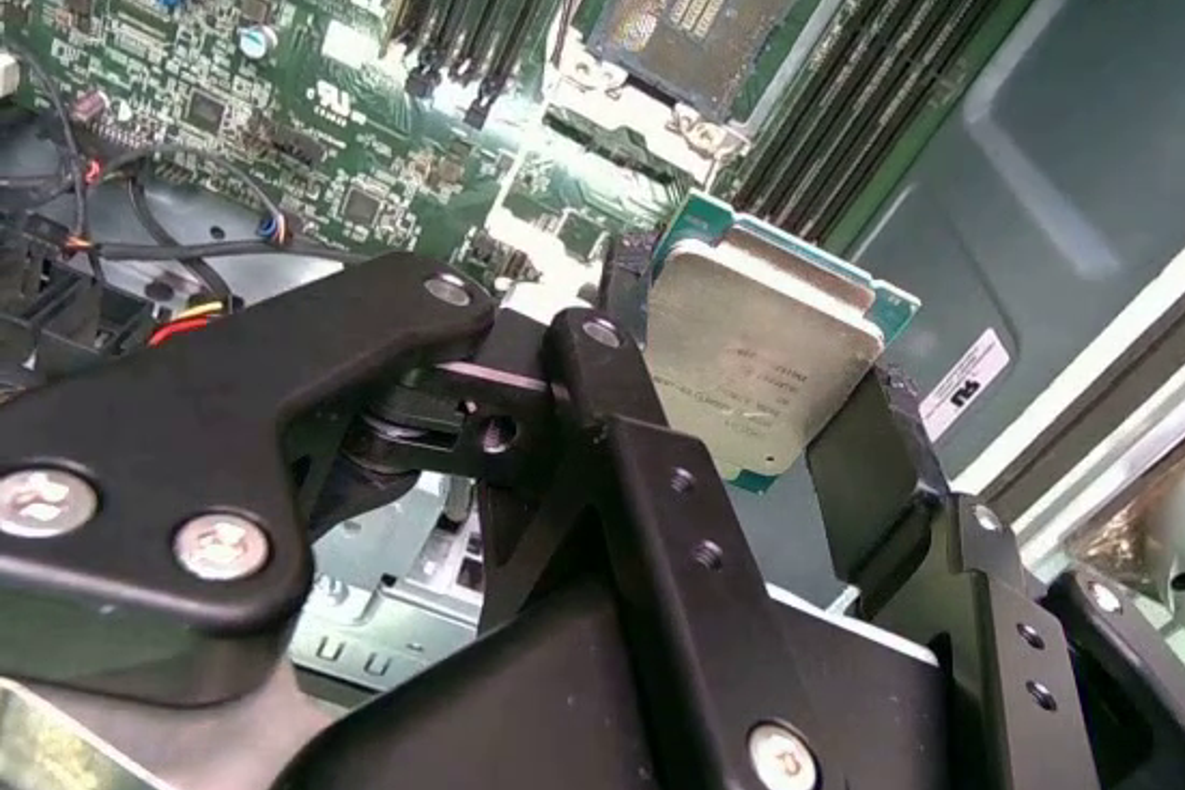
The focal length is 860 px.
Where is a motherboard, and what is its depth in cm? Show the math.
Location: (484, 69)
Endpoints: (54, 77), (973, 77)
Span in the image = 973 − 54 = 919 px
Physical span ≈ 30.7 cm
Depth = focal length × physical span ÷ span in the image = 860 × 30.7 ÷ 919 = 28.7 cm
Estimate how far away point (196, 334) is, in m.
0.079
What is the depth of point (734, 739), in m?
0.061
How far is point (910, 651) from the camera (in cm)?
9.6
